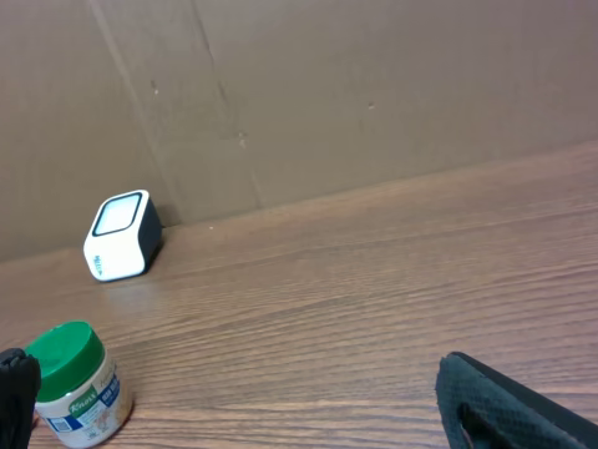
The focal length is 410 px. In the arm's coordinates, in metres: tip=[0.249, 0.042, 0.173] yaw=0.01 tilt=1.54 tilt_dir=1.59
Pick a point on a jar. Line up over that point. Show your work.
Jar: pixel (84, 399)
Spot straight below the gripper: below the image
Error right in the image ≈ -0.174 m
Error up in the image ≈ 0.146 m
Image right, in the arm's axes = (cos(yaw), sin(yaw)) = (cos(0.01), sin(0.01)) = (1.000, 0.010)
Image up, in the arm's axes = (-sin(yaw), cos(yaw)) = (-0.010, 1.000)
Move = error right × image right + error up × image up = -0.174 × (1.000, 0.010) + 0.146 × (-0.010, 1.000) = (-0.175, 0.144) m
Goal = tip + move = (0.249, 0.042) + (-0.175, 0.144) = (0.074, 0.186) m
Length of the move = √((-0.175)² + 0.144²) = 0.227 m
Lined up before moving (within 0.02 m)? 0.227 ≥ 0.02, so no
